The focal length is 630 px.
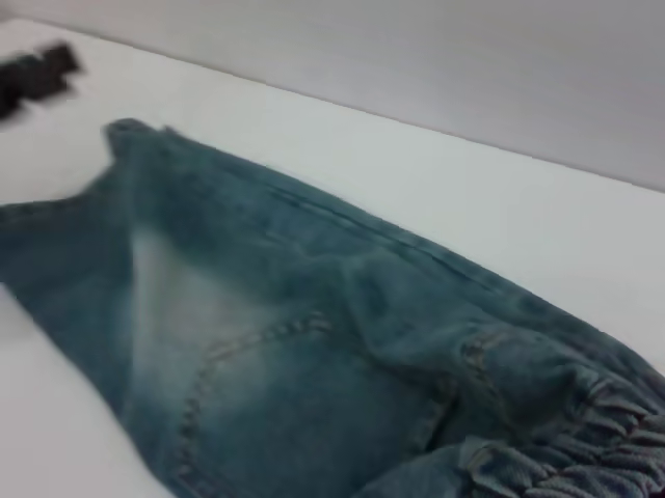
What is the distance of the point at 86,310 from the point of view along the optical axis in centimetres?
42.7

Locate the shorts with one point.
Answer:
[561,457]

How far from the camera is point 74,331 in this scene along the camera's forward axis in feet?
1.372

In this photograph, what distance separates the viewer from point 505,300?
34.0cm

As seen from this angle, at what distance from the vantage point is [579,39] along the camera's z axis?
0.321 m

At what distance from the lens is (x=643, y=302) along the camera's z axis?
0.329m

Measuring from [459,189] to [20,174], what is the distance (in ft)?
1.277

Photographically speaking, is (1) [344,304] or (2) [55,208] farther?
(2) [55,208]

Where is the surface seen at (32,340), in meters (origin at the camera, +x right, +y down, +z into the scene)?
(-0.206, 0.061, 0.428)

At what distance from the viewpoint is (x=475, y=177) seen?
0.413m

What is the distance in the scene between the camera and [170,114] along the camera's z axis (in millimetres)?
554

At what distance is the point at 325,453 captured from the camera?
31.4 cm

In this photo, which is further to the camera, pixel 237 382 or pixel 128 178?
pixel 128 178

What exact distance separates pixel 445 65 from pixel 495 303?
0.156m

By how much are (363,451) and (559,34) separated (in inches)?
9.19

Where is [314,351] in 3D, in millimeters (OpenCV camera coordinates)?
(-14, 57, 356)

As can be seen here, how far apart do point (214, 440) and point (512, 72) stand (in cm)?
26.5
